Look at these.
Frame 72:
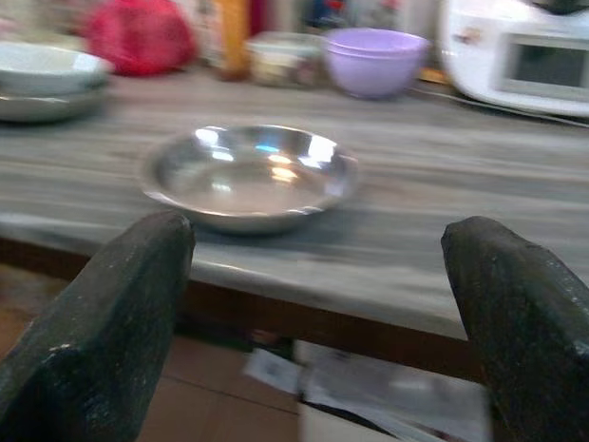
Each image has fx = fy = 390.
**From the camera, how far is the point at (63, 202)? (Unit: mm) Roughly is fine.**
286 mm.

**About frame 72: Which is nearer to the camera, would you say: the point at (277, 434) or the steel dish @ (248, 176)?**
The steel dish @ (248, 176).

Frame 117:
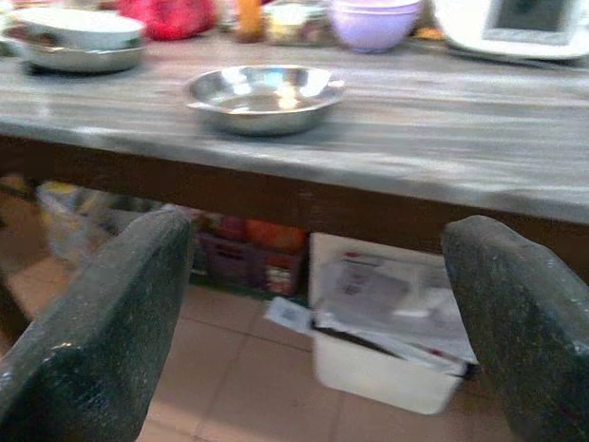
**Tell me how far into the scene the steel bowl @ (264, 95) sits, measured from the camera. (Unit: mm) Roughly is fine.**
395 mm.

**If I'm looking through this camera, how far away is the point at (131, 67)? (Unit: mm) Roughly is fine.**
521 mm.

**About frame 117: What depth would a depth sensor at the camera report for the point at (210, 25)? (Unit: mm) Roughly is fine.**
745 mm.

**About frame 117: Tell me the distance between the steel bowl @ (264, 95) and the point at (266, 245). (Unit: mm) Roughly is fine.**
676 mm.

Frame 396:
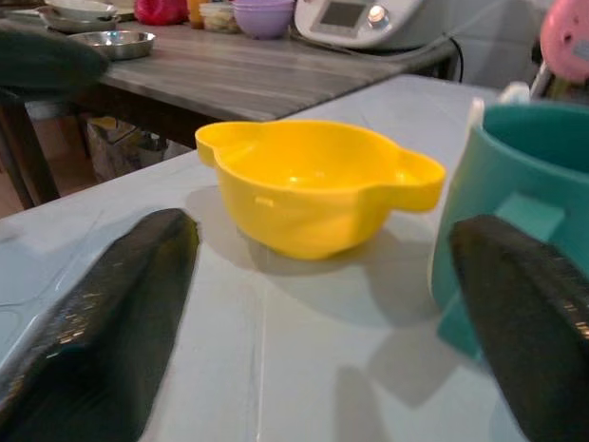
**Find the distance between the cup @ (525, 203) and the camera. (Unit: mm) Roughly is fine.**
120 mm.

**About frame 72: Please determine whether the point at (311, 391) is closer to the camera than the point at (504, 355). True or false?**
False.

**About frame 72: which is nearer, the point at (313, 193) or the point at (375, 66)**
The point at (313, 193).

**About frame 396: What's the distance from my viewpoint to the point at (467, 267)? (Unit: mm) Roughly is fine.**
92 mm.

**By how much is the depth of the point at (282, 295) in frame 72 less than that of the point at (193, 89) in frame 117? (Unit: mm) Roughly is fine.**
155 mm.

